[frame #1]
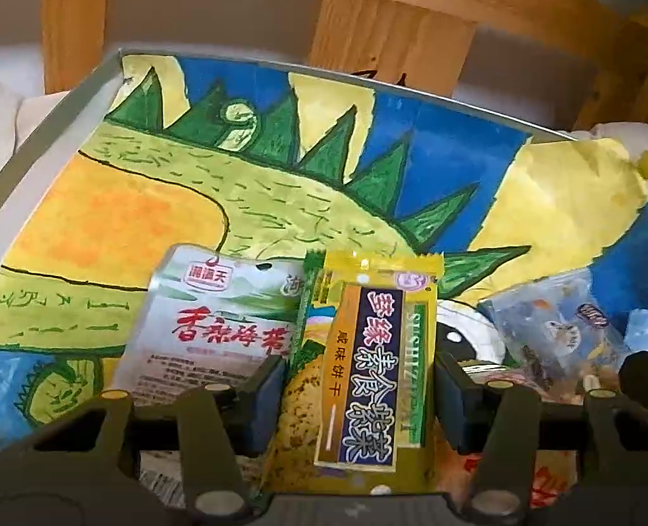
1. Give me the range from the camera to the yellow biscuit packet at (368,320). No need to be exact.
Maybe 16 cm.
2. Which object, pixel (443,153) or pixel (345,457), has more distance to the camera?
It would be pixel (443,153).
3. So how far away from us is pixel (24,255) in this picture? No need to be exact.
Pixel (24,255) sits about 21 cm away.
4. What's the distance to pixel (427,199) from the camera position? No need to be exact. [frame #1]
Roughly 26 cm from the viewpoint.
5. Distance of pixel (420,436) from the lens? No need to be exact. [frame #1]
About 13 cm.
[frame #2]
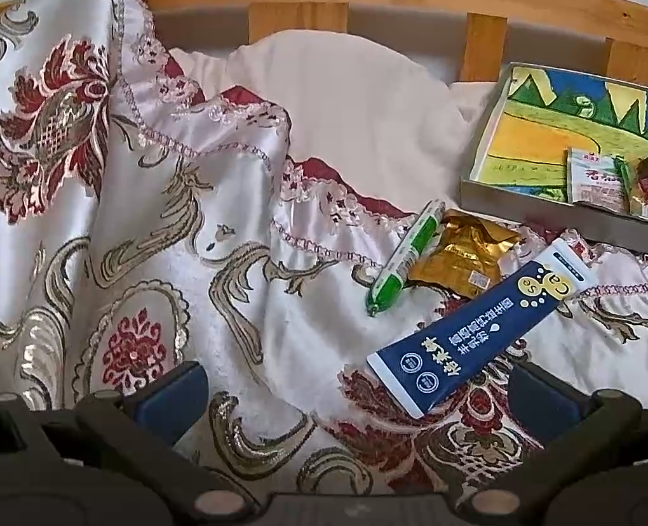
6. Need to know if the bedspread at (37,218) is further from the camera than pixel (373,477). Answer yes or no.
Yes.
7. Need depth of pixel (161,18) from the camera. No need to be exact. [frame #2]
Looks like 52 cm.
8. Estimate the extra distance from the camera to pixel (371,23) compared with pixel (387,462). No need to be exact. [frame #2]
Pixel (371,23) is farther by 30 cm.
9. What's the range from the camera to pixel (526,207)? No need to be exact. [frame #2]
Roughly 36 cm.
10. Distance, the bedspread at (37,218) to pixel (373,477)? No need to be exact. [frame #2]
About 24 cm, straight-line.
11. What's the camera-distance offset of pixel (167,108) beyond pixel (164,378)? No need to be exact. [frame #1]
10 cm, approximately.
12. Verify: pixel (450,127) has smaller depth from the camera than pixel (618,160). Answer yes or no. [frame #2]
No.
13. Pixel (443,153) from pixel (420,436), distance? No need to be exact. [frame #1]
Approximately 19 cm.
